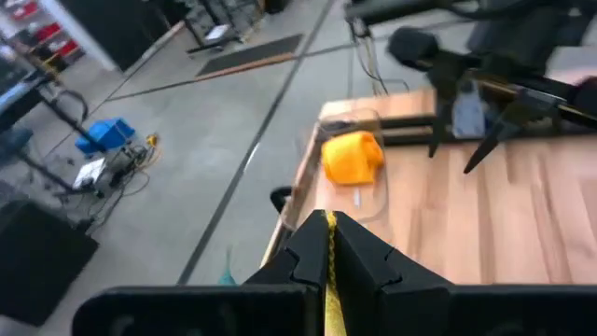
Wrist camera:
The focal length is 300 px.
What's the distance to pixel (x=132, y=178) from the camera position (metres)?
2.81m, roughly.
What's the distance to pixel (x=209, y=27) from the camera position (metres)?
4.73m, roughly.
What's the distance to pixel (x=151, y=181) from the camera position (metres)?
2.65m, roughly.
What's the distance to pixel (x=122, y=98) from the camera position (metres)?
4.49m, roughly.
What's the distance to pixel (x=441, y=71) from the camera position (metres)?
0.27m, roughly.
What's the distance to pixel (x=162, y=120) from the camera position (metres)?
3.40m, roughly.
